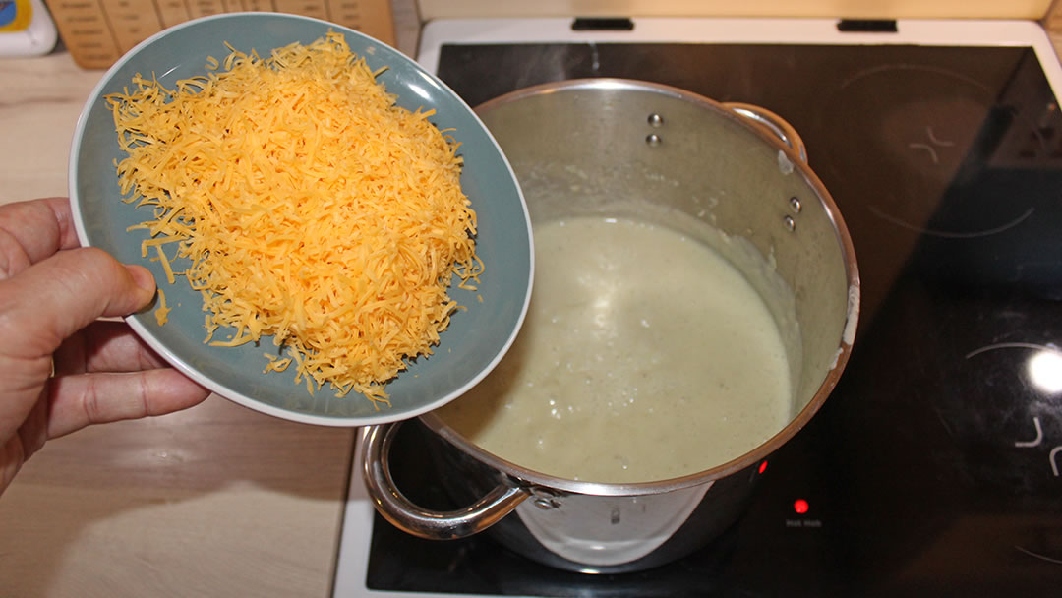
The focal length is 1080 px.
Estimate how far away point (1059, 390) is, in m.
0.552
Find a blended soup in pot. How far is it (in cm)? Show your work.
Position in the image: (632, 360)
Edge pixels: (438, 411), (779, 331)
Span in pixels = √((779 - 438)² + (411 - 331)²) = 350 px
True span ≈ 19.6 cm
Distance from the camera = focal length · true span / span in pixels = 1080 · 19.6 / 350 = 60.5 cm
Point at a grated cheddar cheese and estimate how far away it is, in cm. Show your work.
Position in the image: (302, 209)
Edge pixels: (140, 75), (439, 332)
Span in pixels = √((439 - 140)² + (332 - 75)²) = 394 px
True span ≈ 16.0 cm
Distance from the camera = focal length · true span / span in pixels = 1080 · 16.0 / 394 = 43.9 cm
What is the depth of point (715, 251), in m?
0.672
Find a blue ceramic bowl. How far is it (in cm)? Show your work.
Position in the image: (248, 360)
Edge pixels: (85, 108), (515, 334)
Span in pixels = √((515 - 85)² + (334 - 108)²) = 486 px
True span ≈ 20.8 cm
Distance from the camera = focal length · true span / span in pixels = 1080 · 20.8 / 486 = 46.2 cm
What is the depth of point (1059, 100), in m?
0.668
